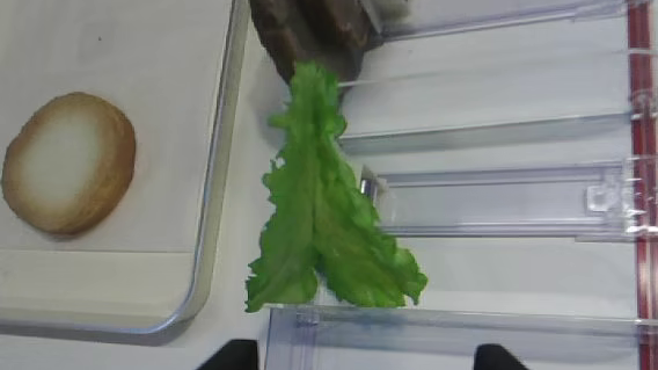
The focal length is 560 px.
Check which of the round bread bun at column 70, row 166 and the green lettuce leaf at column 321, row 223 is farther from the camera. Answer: The round bread bun is the more distant one.
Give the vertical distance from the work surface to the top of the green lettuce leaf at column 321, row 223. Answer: It reaches 10.3 centimetres.
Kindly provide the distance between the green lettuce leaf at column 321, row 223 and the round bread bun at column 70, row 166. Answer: Close to 20.2 centimetres.
